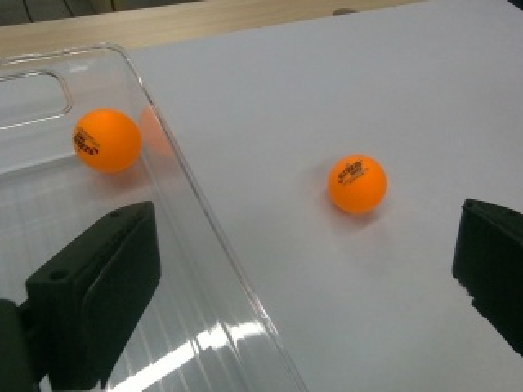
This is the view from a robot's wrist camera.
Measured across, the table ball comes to 38 mm.
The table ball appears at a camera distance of 228 mm.
